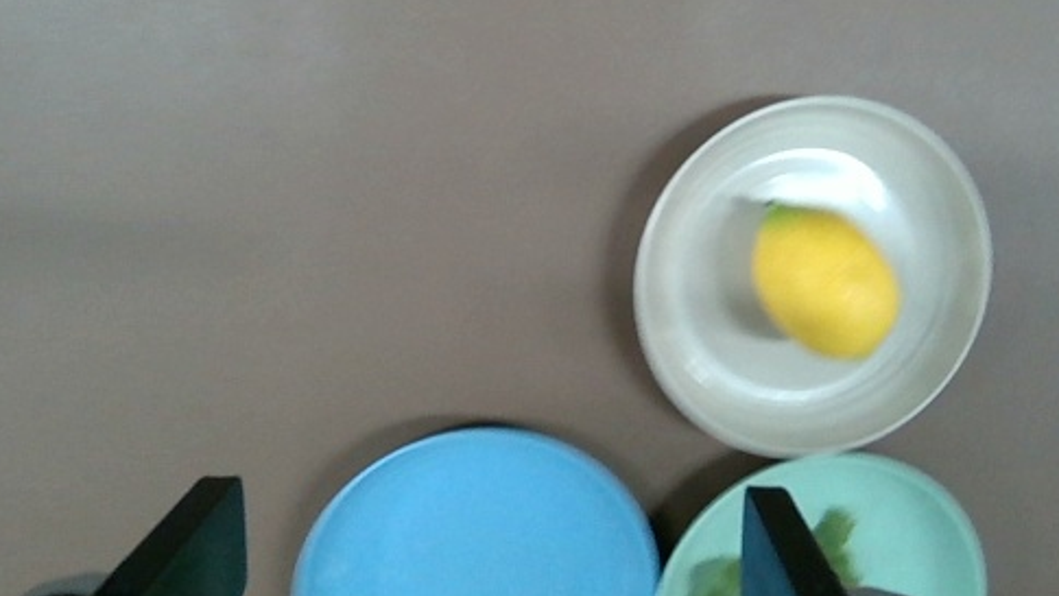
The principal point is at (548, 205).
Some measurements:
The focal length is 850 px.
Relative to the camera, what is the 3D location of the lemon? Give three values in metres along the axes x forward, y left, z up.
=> 0.410, -0.135, -0.038
